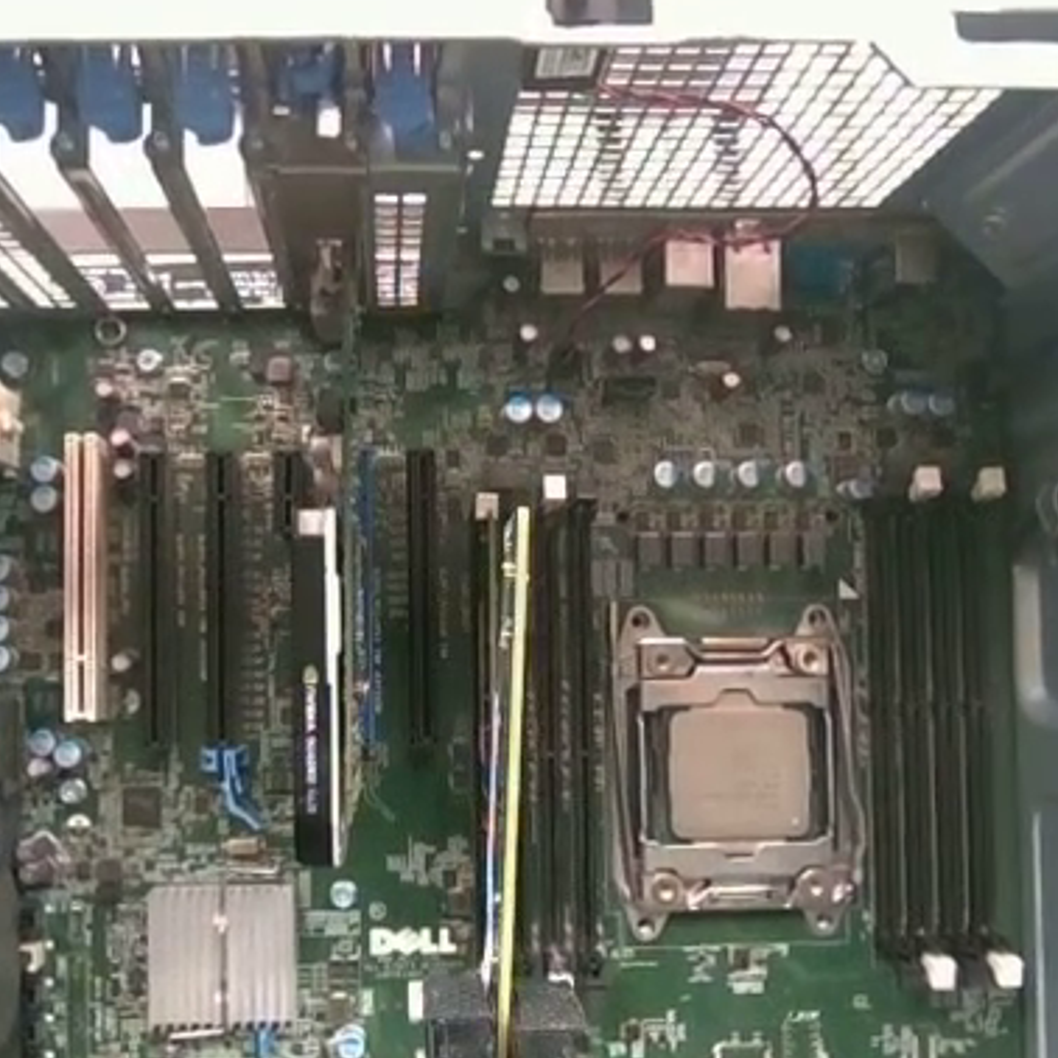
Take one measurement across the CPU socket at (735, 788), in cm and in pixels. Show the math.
Physical span: about 8.3 cm
Edges: (732, 639), (739, 911)
Apparent span = sqrt((739 - 732)^2 + (911 - 639)^2) = 272 px
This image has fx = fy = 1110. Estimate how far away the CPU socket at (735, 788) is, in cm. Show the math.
Distance from the camera = focal length * physical span / apparent span = 1110 * 8.3 / 272 = 33.9 cm
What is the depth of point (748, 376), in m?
0.351
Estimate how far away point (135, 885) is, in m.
0.339
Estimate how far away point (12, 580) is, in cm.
33.9
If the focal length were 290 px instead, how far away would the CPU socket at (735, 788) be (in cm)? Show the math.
Distance from the camera = focal length * physical span / apparent span = 290 * 8.3 / 272 = 8.8 cm
